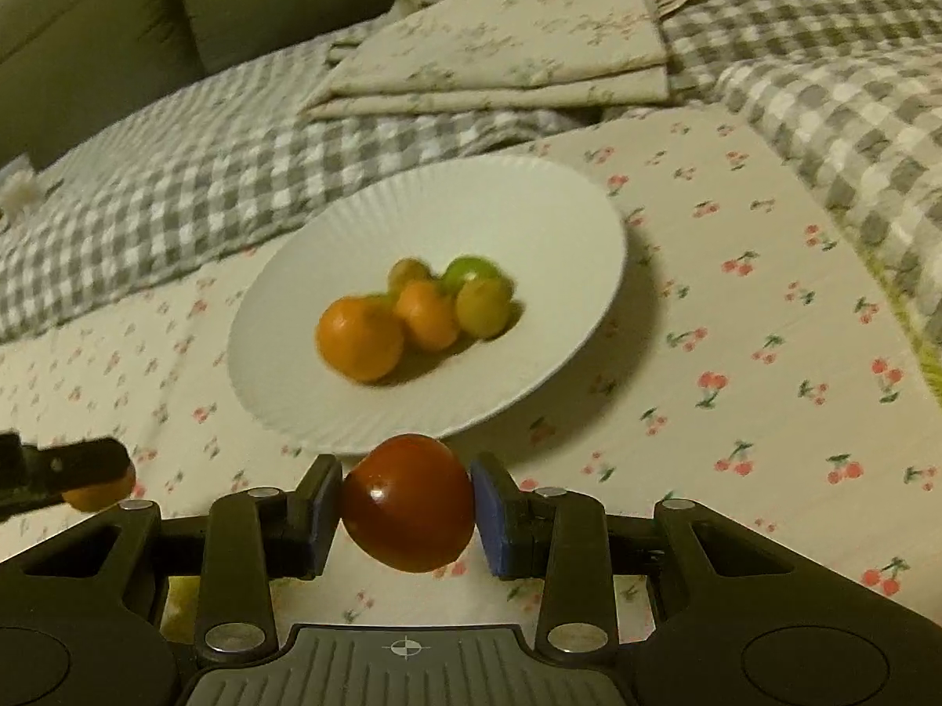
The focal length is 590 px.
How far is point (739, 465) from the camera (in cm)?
18.9
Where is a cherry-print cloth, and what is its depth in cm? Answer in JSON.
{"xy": [759, 349], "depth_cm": 21.4}
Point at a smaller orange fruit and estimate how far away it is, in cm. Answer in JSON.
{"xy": [425, 313], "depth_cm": 28.3}
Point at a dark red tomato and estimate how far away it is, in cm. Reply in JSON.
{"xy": [409, 514], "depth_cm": 12.1}
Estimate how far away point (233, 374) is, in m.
0.288
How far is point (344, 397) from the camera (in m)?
0.278
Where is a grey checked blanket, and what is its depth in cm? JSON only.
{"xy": [147, 176], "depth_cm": 52.1}
